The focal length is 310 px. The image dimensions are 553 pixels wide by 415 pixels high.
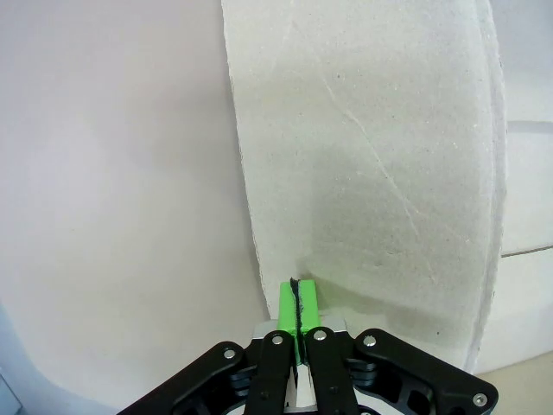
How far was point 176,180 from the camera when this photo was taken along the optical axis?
0.200 m

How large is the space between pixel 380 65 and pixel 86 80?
0.653ft

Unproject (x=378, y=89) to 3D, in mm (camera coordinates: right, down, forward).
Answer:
(47, -55, 128)

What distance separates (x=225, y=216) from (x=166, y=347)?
0.141 m

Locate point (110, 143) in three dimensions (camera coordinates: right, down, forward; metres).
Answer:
(-0.118, -0.049, 0.199)

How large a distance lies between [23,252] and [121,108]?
0.201 m

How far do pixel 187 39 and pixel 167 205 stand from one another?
112 millimetres

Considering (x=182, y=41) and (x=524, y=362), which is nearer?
(x=182, y=41)

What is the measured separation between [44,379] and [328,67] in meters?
0.522

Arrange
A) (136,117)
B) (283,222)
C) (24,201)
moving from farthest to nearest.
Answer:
(24,201), (136,117), (283,222)

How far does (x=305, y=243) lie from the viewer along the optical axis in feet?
0.544

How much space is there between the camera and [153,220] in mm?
212

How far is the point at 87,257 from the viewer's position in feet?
0.764

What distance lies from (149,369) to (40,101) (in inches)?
10.48

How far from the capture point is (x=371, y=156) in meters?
0.137

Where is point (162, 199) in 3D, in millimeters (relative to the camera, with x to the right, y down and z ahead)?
(-78, -9, 206)

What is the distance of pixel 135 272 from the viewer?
228mm

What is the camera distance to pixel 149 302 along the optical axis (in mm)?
235

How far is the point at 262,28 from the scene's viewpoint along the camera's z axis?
0.143m

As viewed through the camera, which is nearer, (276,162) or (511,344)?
(276,162)

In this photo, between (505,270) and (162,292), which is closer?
(505,270)

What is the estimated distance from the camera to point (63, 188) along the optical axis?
21.7cm

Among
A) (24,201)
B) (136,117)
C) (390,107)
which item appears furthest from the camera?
(24,201)
